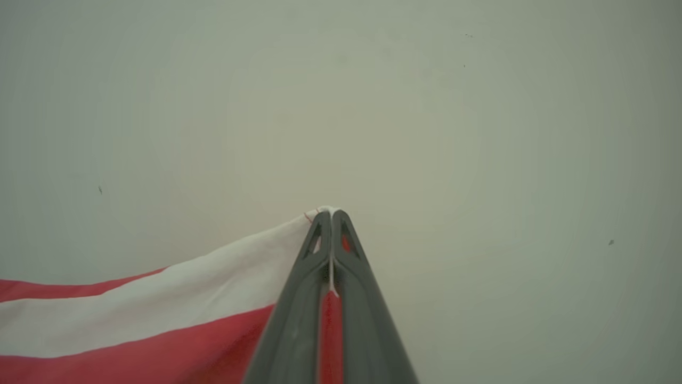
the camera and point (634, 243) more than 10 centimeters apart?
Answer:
yes
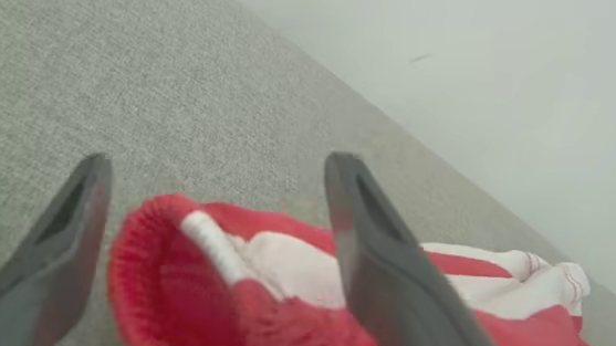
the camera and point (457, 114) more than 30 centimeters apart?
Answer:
yes
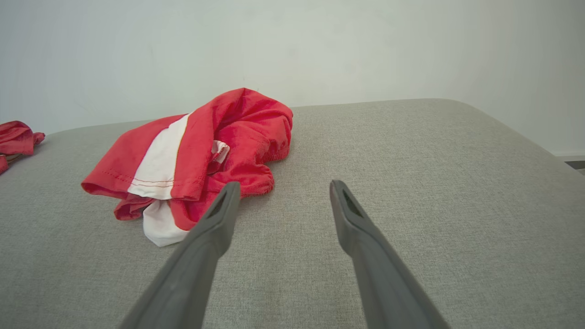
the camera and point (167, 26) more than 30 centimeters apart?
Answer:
yes
